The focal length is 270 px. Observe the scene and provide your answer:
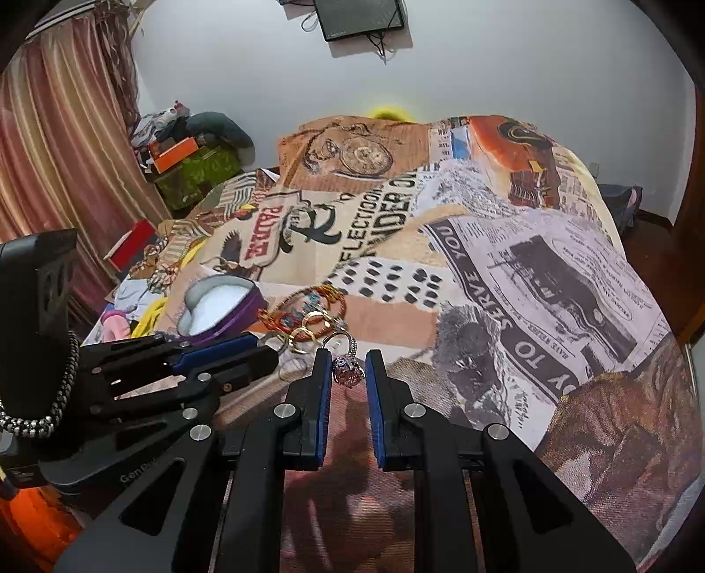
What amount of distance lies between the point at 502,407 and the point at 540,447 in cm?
3.6

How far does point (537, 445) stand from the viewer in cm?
9.8

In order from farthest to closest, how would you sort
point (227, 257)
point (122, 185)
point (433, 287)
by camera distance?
point (122, 185) > point (227, 257) > point (433, 287)

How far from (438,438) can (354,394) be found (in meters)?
0.101

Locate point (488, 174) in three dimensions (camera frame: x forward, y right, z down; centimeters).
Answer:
(40.7, 26.0, -21.0)

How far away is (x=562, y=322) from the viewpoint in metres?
0.168

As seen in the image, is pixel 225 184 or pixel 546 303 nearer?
pixel 546 303

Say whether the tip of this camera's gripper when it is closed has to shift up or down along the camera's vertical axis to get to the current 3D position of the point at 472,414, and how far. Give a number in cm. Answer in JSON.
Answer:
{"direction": "down", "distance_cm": 3.3}

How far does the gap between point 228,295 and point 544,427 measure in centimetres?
31.4

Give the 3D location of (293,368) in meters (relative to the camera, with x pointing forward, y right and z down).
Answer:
(0.188, -0.036, 0.055)

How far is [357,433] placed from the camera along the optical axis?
13.6cm

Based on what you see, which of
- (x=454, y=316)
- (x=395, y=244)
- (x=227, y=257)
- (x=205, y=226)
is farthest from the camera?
(x=205, y=226)

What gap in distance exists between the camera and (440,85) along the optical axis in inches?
39.59

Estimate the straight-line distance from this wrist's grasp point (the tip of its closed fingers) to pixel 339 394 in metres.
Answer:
0.044

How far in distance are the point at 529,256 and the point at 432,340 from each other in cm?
16.0

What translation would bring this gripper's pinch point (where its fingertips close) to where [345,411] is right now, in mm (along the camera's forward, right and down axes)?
(22, 0, 35)

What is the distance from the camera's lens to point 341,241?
1.102 ft

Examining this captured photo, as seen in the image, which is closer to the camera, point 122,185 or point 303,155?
point 303,155

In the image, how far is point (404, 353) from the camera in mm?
175

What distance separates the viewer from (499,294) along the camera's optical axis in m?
0.210

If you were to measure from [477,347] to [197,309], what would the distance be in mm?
290

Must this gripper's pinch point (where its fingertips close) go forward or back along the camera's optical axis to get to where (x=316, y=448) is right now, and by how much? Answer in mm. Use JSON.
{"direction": "back", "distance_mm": 62}

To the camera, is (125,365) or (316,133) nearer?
(125,365)

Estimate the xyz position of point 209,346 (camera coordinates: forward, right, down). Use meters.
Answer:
(0.148, -0.080, 0.033)

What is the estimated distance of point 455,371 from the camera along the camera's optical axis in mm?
157

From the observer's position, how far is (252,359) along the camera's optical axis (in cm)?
14.3

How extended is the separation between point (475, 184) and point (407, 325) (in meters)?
0.309
